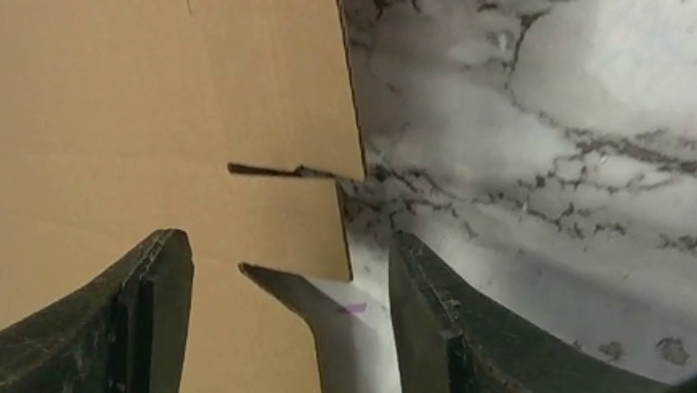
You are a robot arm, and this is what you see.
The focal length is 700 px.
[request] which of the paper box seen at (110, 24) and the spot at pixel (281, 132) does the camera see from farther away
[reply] paper box seen at (110, 24)
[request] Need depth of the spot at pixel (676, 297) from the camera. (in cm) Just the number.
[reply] 13.8
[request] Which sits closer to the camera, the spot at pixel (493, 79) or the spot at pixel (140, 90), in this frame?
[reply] spot at pixel (493, 79)
